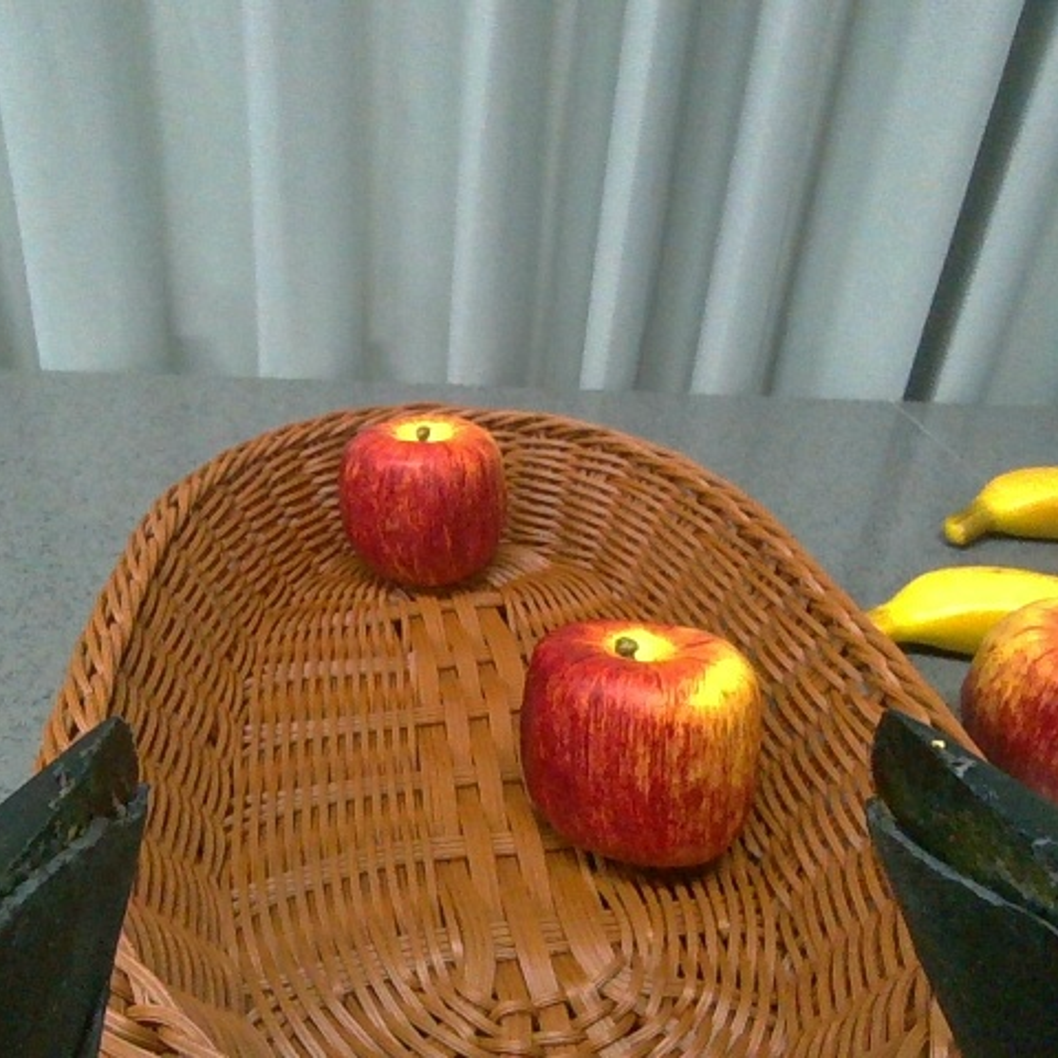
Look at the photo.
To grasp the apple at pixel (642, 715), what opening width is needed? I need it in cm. 6.5
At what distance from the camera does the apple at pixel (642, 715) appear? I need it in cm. 22.7
